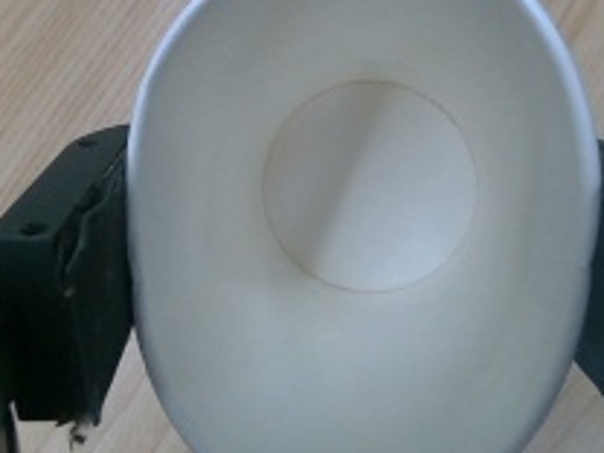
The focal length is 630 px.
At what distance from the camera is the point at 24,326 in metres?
0.068

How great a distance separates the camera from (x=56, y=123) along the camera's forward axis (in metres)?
0.193

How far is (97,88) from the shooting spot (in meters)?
0.193

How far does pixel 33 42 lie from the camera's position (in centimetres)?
19.6

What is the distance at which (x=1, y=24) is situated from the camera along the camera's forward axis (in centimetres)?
19.7

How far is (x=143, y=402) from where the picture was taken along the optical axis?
0.185 meters

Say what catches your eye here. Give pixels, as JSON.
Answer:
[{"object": "cup", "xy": [361, 216]}]
